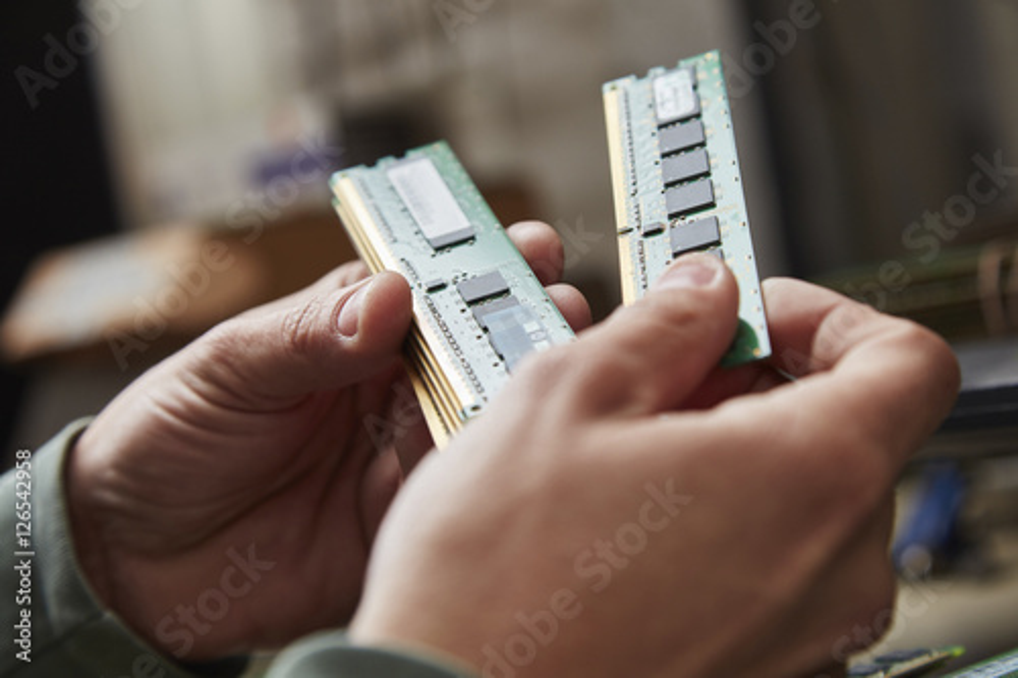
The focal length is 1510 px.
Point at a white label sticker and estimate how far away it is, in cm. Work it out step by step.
Pixel: (428, 200)
Edges: (402, 163), (453, 235)
Span in the image = √((453 − 402)² + (235 − 163)²) = 88 px
Actual span ≈ 2.4 cm
Depth = focal length × actual span ÷ span in the image = 1510 × 2.4 ÷ 88 = 41.2 cm
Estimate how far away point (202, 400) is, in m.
0.424
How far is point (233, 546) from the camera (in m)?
0.449
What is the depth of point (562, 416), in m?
0.291
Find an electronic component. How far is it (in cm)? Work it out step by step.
Pixel: (681, 186)
Edges: (652, 72), (729, 361)
Span in the image = √((729 − 652)² + (361 − 72)²) = 299 px
Actual span ≈ 7.5 cm
Depth = focal length × actual span ÷ span in the image = 1510 × 7.5 ÷ 299 = 37.9 cm
